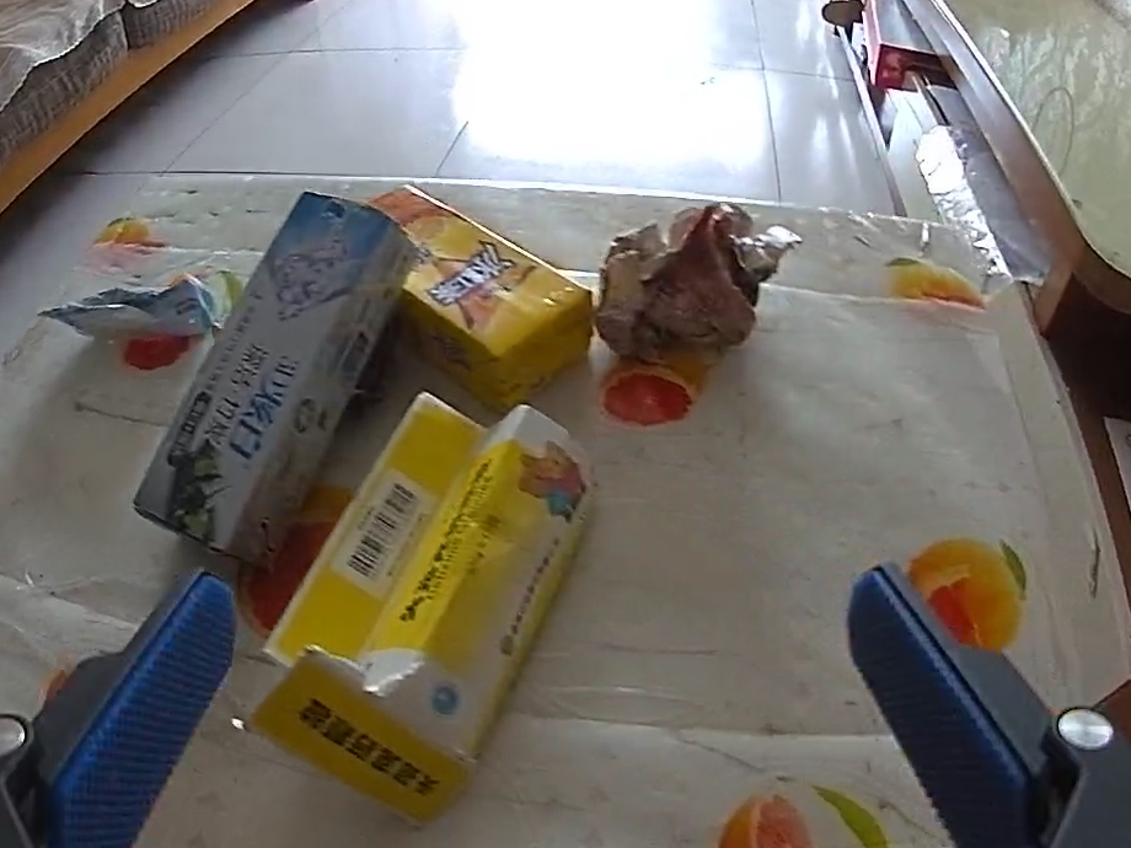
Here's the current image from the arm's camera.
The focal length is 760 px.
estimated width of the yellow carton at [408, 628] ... 0.07 m
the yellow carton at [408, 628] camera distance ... 0.21 m
